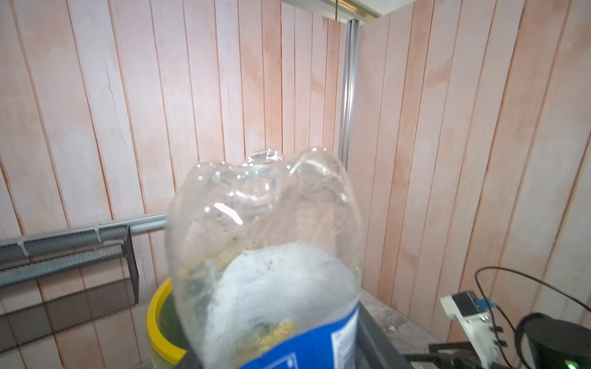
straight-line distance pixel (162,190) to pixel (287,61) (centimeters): 53.3
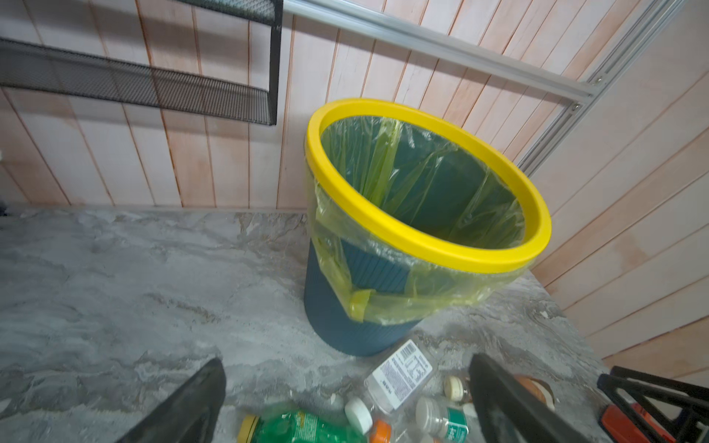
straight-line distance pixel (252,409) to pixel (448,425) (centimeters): 27.0
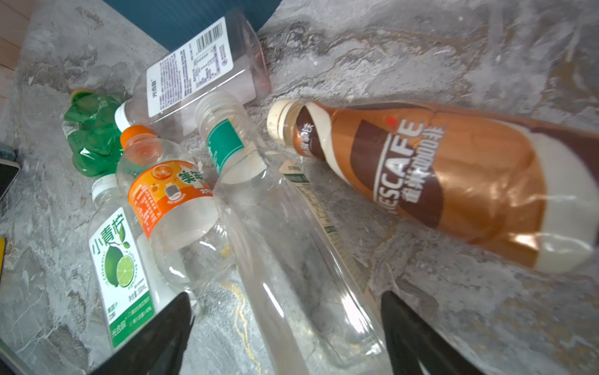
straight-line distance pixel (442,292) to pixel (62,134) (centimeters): 51.2
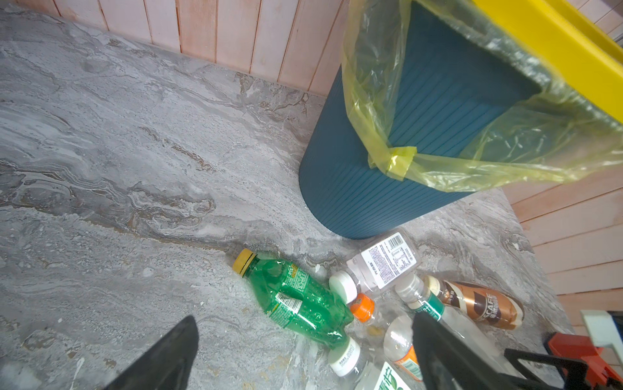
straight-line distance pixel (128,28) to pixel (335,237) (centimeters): 51.8
